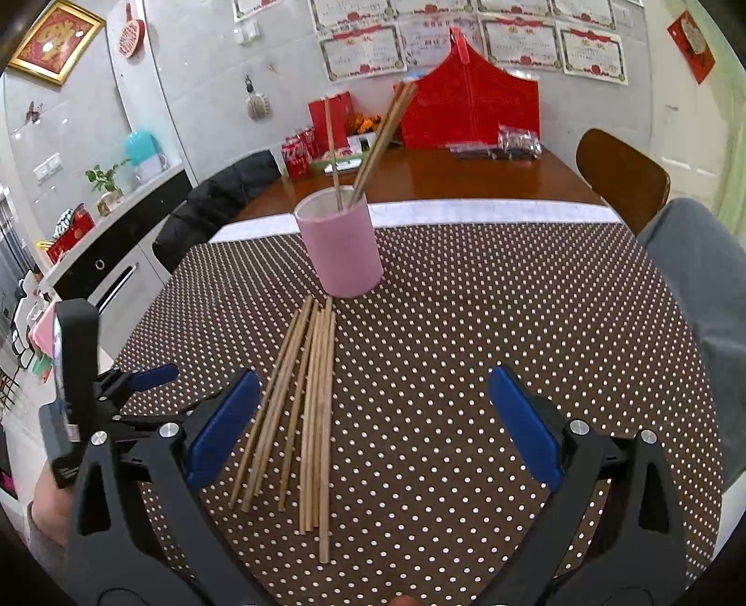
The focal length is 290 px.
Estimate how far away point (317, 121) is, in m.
0.80
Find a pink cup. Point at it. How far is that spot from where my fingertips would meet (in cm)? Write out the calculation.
Where the fingertips would meet: pixel (377, 367), depth ~ 12.9 cm
Pink cup: pixel (340, 243), depth ~ 29.4 cm
Forward = object depth - fingertip depth = 29.4 - 12.9 = 16.5 cm
Right of the fingertips ~ -3.6 cm
Down from the fingertips ~ -8.3 cm
Distance = sqrt(forward**2 + right**2 + down**2) = sqrt(16.5**2 + (-3.6)**2 + (-8.3)**2) = 18.8 cm
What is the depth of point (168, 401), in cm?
26.6
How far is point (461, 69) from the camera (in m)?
0.56
